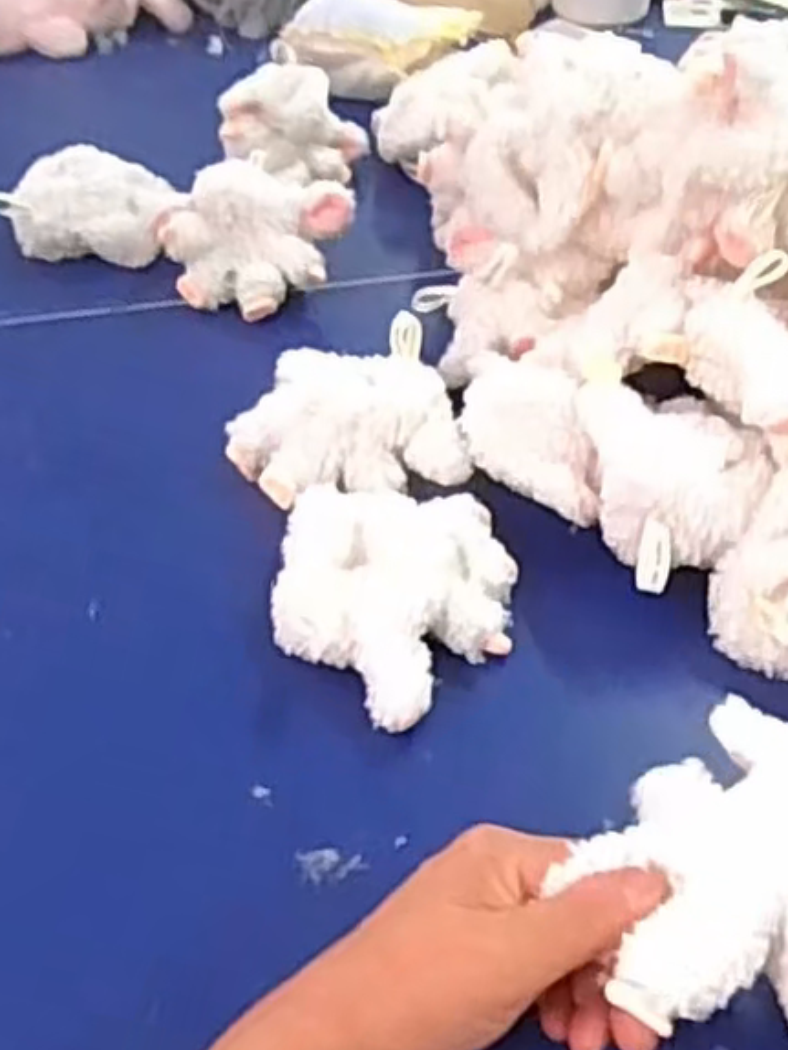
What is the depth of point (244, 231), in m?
0.739
